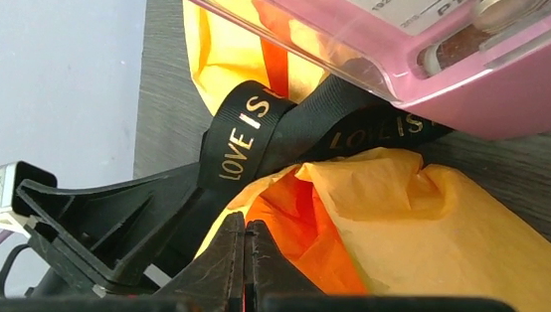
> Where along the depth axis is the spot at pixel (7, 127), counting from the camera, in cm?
46.6 cm
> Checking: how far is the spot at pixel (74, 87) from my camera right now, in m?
0.500 m
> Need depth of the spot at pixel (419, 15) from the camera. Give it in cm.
11.0 cm
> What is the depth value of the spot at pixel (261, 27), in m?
0.107 m
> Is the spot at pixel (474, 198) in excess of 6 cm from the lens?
yes
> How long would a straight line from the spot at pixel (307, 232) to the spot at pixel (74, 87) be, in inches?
16.9 in
